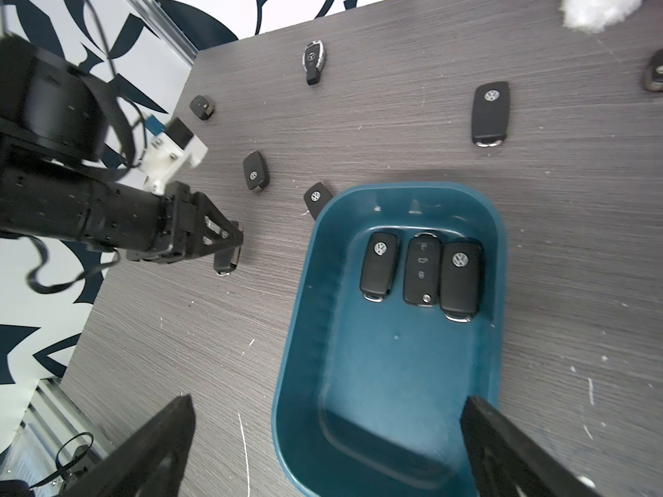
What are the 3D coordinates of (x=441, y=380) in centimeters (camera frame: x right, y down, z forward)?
(9.9, 11.1, 24.8)

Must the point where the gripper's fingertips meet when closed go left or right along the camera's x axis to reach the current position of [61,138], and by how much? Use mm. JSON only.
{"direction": "left", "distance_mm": 190}

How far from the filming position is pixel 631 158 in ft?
0.767

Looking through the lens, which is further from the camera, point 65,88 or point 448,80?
point 448,80

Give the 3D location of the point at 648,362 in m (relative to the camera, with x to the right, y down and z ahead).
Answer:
(0.228, 0.076, 0.195)

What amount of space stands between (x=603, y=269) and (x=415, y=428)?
0.653 ft

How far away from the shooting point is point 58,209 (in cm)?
21.3

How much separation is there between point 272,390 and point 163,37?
2.448 feet

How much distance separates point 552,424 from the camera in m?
0.209

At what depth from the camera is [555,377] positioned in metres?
0.216

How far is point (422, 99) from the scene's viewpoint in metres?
0.352

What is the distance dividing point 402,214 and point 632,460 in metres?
0.239

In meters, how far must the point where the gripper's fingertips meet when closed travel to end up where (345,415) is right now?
0.210

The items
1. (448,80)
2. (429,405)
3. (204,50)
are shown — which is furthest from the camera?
(204,50)

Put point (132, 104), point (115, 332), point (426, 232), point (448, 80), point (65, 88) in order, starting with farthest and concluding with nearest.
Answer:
point (132, 104)
point (115, 332)
point (448, 80)
point (426, 232)
point (65, 88)

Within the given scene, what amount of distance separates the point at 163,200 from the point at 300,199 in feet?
0.557

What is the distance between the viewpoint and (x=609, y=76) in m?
0.260

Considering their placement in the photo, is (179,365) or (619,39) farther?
(179,365)

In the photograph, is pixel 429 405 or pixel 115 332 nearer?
pixel 429 405

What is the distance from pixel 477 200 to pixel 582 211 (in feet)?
0.357

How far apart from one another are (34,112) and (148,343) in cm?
36.5

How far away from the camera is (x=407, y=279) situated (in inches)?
10.57

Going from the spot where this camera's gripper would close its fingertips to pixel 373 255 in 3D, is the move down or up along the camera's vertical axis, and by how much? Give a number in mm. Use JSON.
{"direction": "up", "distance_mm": 44}

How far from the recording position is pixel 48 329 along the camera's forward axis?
0.554 metres

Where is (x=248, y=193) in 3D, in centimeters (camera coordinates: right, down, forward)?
(-13.3, -8.2, 45.1)

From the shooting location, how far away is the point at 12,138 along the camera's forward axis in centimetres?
18.7

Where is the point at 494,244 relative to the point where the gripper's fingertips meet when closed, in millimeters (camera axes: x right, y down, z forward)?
(124, -54, 118)
